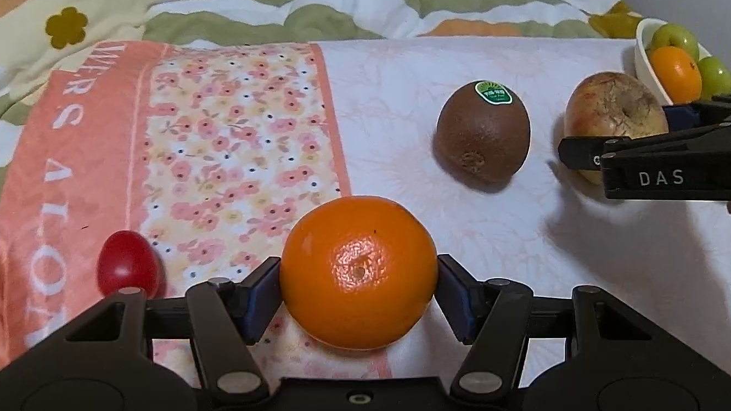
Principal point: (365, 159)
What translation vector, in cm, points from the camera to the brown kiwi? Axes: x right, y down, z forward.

6.1, -1.8, 20.1

